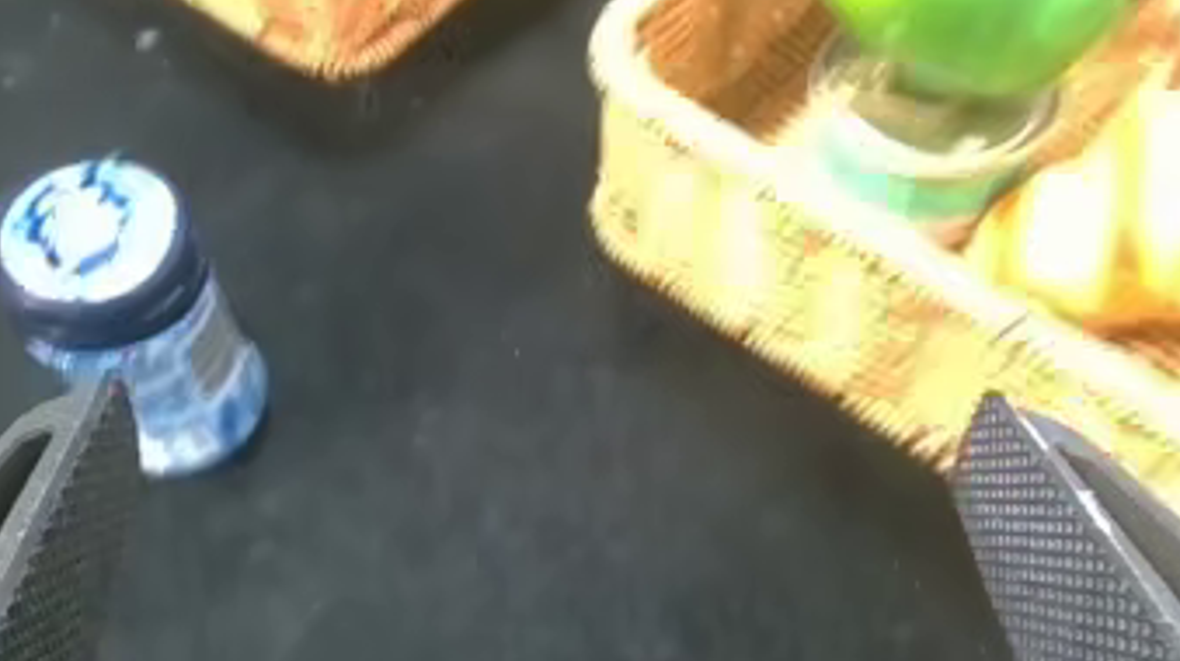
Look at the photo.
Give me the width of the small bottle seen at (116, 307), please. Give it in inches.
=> ~1.7 in
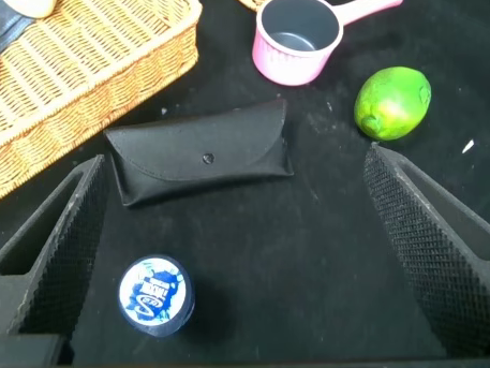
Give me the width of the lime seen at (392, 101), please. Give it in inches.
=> ~2.5 in
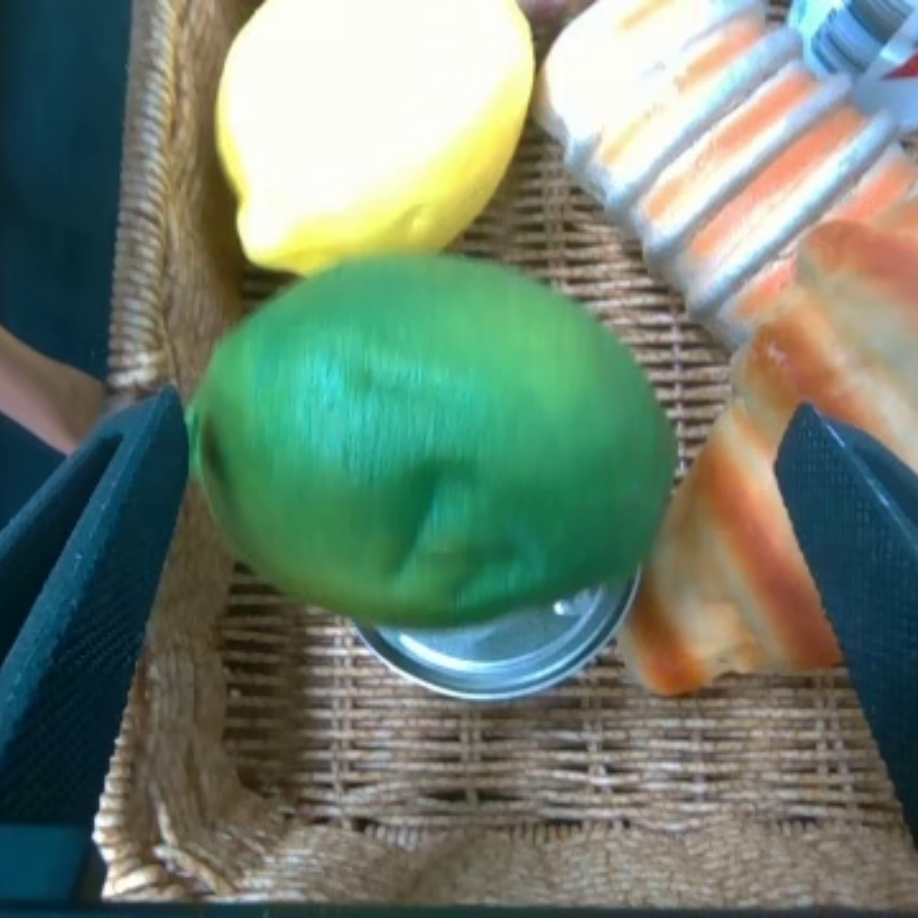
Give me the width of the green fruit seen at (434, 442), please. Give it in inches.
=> ~2.8 in
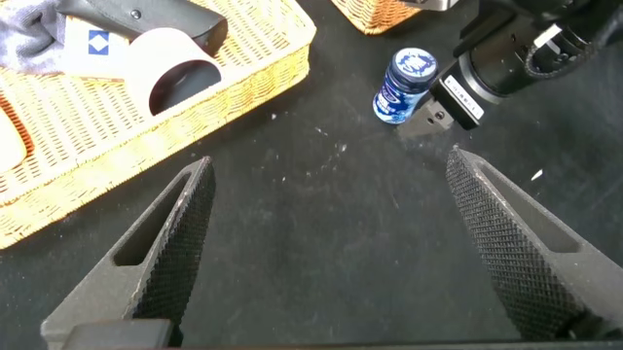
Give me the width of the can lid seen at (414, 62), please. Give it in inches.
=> ~1.8 in
